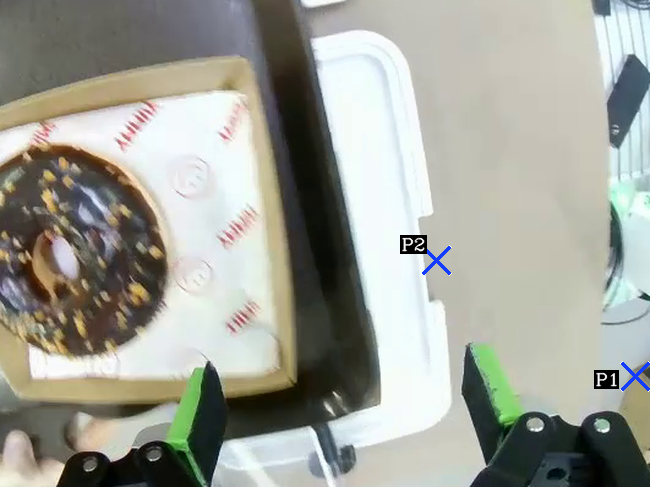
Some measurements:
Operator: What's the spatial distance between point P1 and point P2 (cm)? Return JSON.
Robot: {"estimate_cm": 210.0}
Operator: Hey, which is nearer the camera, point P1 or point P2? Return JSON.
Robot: {"estimate": "point P2"}
